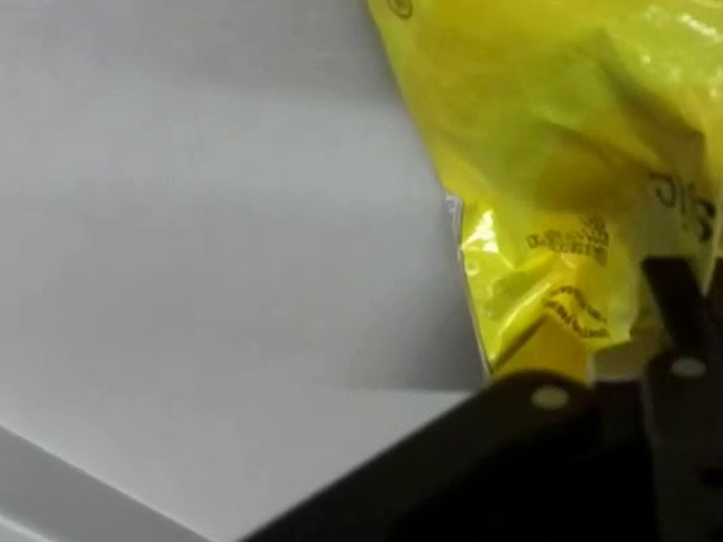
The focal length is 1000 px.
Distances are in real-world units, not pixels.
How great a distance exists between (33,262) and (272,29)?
0.264 ft

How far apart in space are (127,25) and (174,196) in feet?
0.134

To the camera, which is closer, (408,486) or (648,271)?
(408,486)

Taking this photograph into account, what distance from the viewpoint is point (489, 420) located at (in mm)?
116

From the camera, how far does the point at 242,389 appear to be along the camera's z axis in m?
0.263

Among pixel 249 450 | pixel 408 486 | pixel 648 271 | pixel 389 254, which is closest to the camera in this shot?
pixel 408 486

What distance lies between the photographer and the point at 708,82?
0.486 ft

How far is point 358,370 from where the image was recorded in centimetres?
25.8

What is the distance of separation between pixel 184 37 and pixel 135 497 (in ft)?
0.441

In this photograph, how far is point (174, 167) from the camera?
22.6 centimetres

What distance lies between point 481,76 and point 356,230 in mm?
72

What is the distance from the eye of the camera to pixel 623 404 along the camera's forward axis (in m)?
0.128

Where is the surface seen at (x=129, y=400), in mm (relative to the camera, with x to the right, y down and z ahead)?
(-57, 32, 264)

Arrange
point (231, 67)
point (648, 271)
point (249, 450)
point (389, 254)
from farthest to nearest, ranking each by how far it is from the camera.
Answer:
point (249, 450) → point (389, 254) → point (231, 67) → point (648, 271)

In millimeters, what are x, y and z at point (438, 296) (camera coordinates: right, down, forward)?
(19, 6, 244)

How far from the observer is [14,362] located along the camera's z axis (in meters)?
0.257

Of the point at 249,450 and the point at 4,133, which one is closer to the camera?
the point at 4,133

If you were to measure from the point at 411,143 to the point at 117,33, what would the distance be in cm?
6.4

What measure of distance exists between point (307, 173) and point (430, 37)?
0.063 metres

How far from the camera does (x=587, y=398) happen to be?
119 millimetres

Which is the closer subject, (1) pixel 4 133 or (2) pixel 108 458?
(1) pixel 4 133

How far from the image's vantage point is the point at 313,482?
28.2 centimetres

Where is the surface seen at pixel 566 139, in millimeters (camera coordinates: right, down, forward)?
(35, -23, 167)
